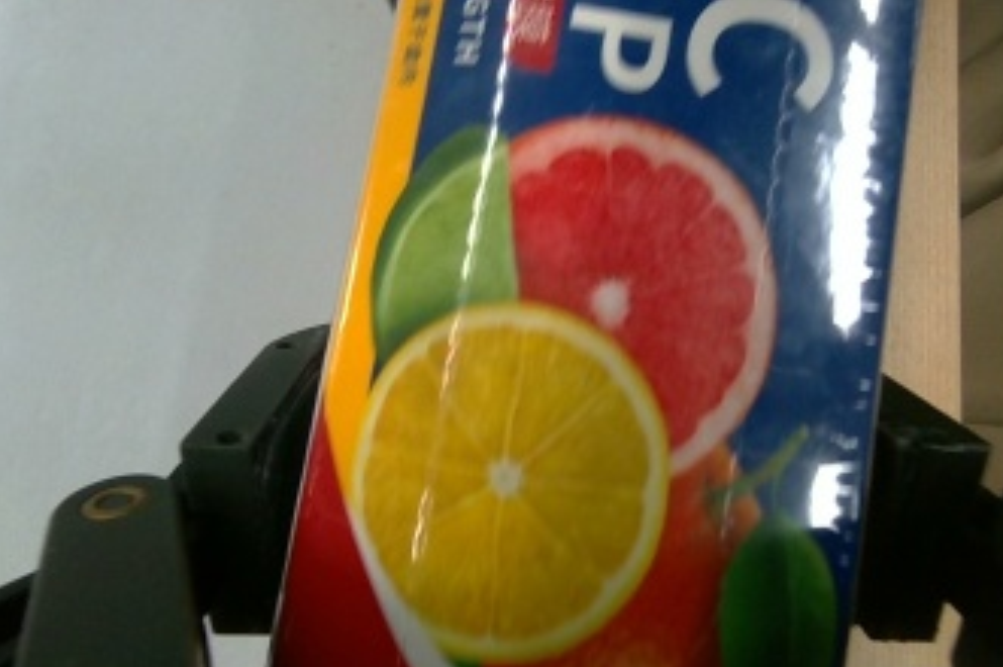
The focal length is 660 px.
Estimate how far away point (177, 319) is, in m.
0.158
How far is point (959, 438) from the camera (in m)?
0.072
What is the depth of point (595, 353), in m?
0.065
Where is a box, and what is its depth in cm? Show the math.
Location: (595, 374)
Opposite edges: (336, 331), (875, 390)
Size in pixels = √((875 − 336)² + (390 − 331)²) = 542 px
Real size ≈ 5.4 cm
Depth = focal length × real size / size in pixels = 660 × 5.4 / 542 = 6.6 cm
